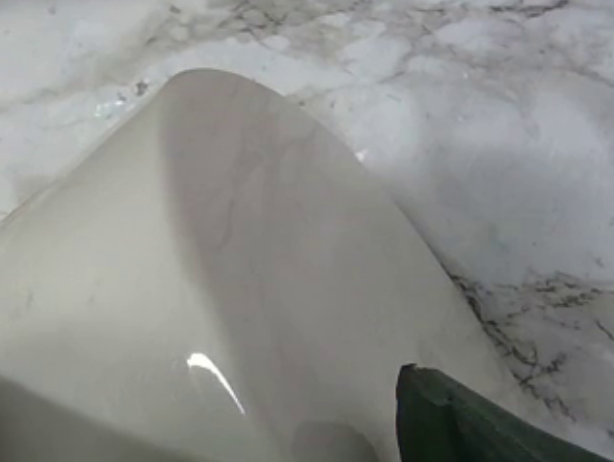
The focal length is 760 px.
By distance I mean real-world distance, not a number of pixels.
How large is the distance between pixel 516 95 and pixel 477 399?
0.795 ft

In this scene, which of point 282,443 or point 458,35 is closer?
point 282,443

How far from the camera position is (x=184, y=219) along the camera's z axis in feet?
0.50

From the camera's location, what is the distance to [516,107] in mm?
342

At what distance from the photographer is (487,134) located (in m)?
0.35

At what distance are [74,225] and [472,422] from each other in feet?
0.30

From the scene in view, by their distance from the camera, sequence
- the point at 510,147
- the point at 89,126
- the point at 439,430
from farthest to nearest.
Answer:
the point at 89,126 > the point at 510,147 > the point at 439,430

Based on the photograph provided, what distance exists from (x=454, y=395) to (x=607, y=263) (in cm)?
22.8

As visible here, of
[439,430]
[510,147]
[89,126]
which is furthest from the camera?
[89,126]

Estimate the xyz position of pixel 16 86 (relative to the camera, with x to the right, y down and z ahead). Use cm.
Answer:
(-16.9, -8.4, 42.9)

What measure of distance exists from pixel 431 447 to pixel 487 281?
0.23m

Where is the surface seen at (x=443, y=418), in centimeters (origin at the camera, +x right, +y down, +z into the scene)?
(2.1, 3.0, 12.2)

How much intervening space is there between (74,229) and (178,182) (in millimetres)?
25

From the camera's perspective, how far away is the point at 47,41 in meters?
0.42

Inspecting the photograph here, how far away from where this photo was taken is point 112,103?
0.41 m

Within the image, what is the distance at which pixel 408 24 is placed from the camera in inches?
14.02

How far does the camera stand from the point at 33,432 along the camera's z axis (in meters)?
0.14

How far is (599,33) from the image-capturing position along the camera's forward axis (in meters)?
0.33

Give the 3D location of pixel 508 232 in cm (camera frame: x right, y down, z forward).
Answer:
(8.7, 0.1, 34.3)

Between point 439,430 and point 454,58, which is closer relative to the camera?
point 439,430

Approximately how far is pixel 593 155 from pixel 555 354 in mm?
85

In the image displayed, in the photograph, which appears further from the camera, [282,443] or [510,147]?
[510,147]

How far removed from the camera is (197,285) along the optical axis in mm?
144
